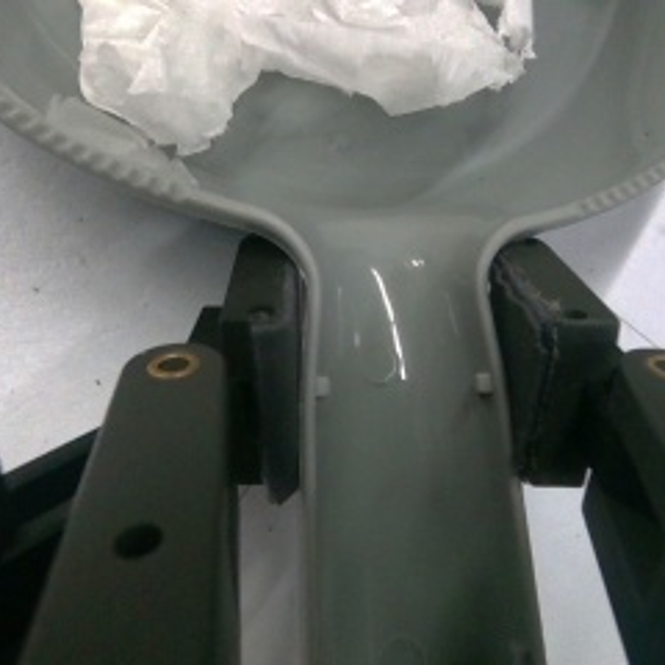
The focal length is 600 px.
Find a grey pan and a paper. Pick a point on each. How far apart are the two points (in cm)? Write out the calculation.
Grey pan: at (392, 200), depth ≈ 11.0 cm
Paper: at (175, 54), depth ≈ 10.2 cm
Gap across the image ≈ 4.4 cm
Depth gap = 11.0 - 10.2 = 0.8 cm
Straight-line distance = √(gap across the image² + depth gap²) = √(4.4² + 0.8²) = 4.5 cm
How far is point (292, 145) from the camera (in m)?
0.109
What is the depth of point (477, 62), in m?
0.113
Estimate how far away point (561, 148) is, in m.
0.117
